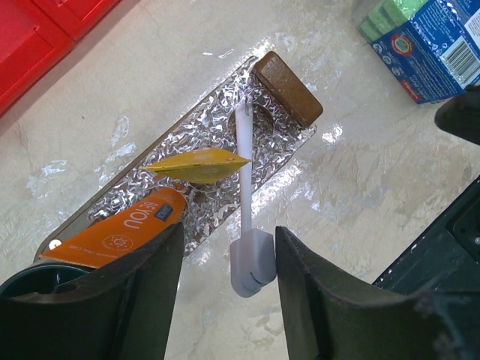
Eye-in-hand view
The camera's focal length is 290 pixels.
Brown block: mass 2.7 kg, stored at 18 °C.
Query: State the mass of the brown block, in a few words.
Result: 2.7 kg
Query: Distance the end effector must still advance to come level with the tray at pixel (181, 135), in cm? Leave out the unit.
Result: 8.7
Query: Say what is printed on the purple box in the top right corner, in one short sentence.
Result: The box in the top right corner is mainly blue, not purple, and it has a barcode on it.
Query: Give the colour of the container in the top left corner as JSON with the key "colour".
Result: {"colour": "red"}
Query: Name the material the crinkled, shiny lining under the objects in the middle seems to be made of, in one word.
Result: Foil
